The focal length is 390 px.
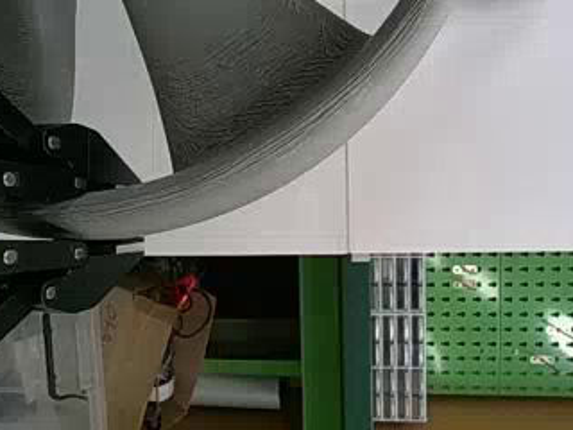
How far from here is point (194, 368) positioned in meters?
0.938

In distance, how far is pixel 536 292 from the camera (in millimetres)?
1200

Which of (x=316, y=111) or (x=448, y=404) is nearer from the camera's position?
(x=316, y=111)

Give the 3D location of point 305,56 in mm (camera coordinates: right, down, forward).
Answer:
(6, -52, 126)

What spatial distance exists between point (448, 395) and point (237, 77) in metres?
1.405

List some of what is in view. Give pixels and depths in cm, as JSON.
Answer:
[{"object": "grey wheel", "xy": [276, 169], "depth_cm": 10.9}]

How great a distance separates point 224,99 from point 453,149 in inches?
13.19

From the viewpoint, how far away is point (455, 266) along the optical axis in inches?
48.53

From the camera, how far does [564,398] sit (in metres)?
1.202

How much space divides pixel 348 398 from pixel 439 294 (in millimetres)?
919

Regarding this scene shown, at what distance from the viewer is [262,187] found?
0.370ft

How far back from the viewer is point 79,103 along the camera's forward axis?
0.451 m

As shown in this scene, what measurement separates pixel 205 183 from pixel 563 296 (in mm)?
1432

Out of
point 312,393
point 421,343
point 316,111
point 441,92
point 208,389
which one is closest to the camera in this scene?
point 316,111

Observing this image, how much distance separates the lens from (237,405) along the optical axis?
121.1 centimetres

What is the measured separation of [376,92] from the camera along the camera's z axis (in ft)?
0.350

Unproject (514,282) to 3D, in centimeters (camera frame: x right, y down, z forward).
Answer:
(73.3, 21.6, 120.9)

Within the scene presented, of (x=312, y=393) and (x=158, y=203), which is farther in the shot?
(x=312, y=393)
